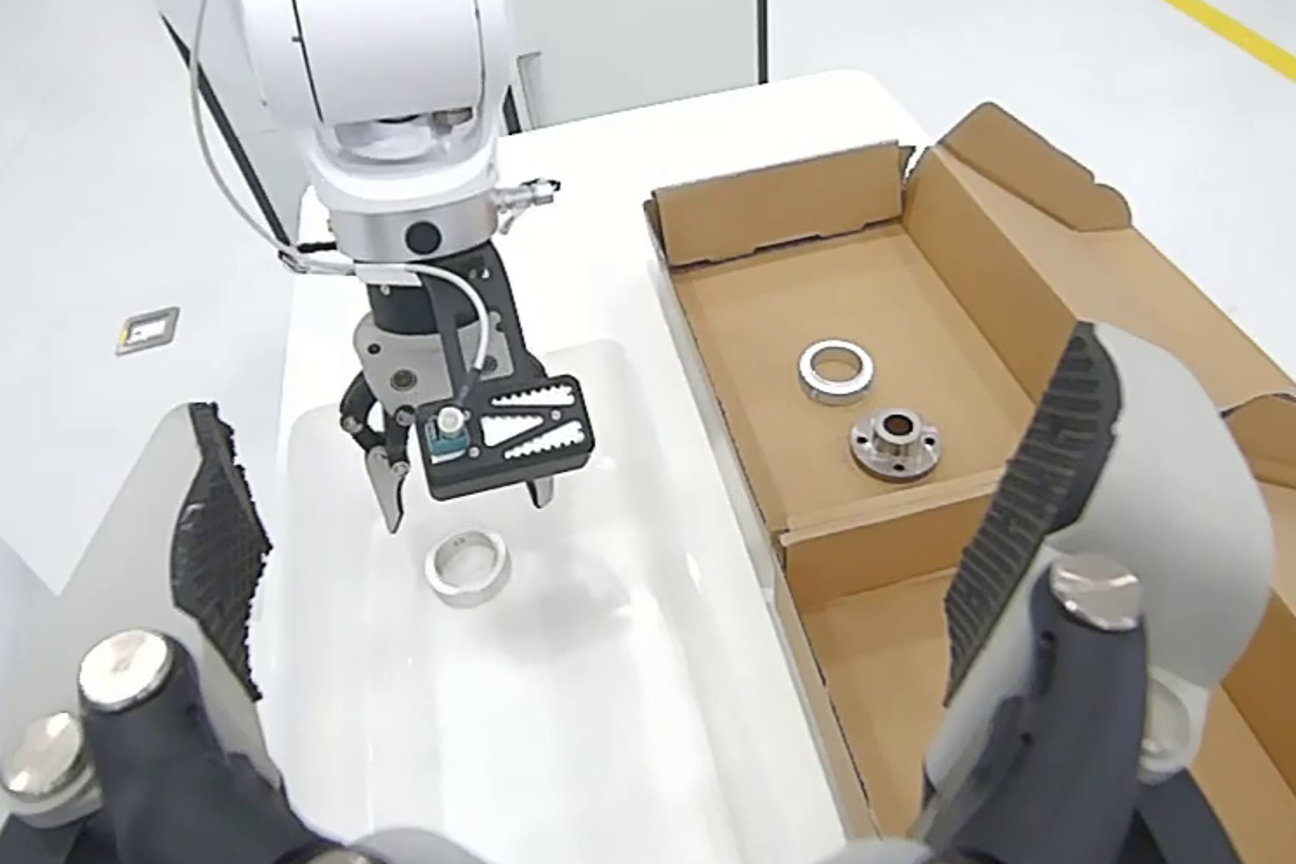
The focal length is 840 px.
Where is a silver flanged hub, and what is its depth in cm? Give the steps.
Location: (896, 446)
Edges: (850, 444), (939, 444)
Size in pixels = 939 - 850 = 89 px
Physical size ≈ 5.6 cm
Distance from the camera = focal length * physical size / size in pixels = 840 * 5.6 / 89 = 52.9 cm
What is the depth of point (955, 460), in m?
0.523
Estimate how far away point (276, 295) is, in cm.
178.8
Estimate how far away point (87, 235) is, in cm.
205.0
